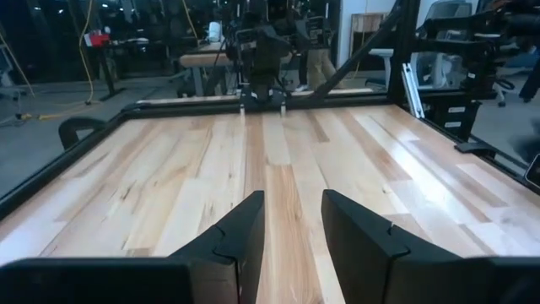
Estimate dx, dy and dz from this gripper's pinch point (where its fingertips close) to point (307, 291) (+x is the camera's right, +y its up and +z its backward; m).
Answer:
(0.024, -0.112, -0.150)

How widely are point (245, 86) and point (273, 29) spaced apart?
0.240 metres

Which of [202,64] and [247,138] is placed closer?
[247,138]

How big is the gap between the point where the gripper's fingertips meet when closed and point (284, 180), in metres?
0.331

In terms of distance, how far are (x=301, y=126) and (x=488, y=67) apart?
0.554 metres

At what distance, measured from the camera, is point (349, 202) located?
0.092 metres

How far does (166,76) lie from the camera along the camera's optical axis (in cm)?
459.4

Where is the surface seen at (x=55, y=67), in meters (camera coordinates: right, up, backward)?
(-3.455, 1.387, -4.311)

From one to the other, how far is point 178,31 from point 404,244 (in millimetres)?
4819

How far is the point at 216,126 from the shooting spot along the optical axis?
0.676m

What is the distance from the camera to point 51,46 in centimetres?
418.2

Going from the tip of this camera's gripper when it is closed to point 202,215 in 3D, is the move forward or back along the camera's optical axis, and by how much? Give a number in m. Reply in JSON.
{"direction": "forward", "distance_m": 0.258}

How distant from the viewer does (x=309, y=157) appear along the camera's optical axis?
505 mm

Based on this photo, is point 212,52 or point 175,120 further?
point 212,52

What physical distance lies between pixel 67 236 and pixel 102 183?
12.7cm

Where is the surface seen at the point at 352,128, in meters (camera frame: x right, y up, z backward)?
(0.183, 0.059, -0.620)

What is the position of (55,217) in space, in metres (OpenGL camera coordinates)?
(-0.301, -0.087, -0.376)

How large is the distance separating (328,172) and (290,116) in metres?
0.291

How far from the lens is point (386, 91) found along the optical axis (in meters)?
0.797

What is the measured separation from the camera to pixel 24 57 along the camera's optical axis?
4.160m

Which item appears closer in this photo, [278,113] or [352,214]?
[352,214]

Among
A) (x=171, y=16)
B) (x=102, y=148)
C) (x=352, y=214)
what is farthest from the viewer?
(x=171, y=16)

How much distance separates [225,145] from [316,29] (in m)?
0.302

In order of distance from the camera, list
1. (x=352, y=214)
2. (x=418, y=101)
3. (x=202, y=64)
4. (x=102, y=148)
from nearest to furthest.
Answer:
(x=352, y=214), (x=102, y=148), (x=418, y=101), (x=202, y=64)

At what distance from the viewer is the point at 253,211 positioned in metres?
0.083

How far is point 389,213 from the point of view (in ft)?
1.169

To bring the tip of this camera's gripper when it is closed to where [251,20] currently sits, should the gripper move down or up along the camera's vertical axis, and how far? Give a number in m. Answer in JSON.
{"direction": "up", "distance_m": 0.281}
